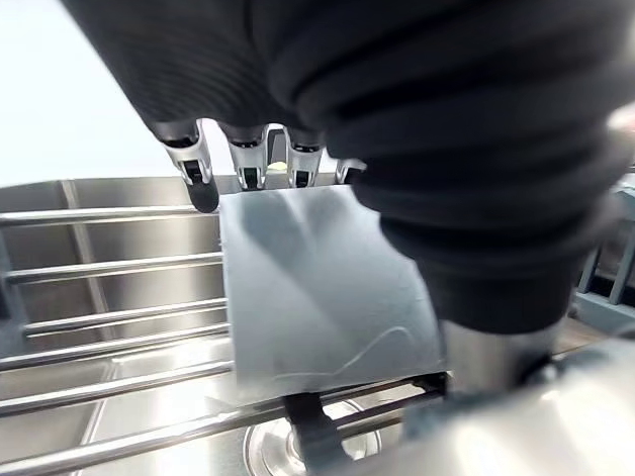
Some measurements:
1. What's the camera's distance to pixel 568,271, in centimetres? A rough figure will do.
Somewhere near 6 cm.
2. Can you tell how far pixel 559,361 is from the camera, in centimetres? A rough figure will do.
The camera is 7 cm from pixel 559,361.
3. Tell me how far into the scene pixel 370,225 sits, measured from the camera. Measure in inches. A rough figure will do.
Maybe 4 in.
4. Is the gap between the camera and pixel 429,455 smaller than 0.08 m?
Yes
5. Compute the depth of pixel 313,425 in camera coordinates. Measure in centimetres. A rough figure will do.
10 cm.
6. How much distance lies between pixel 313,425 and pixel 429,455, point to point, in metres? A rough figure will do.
About 0.05 m apart.
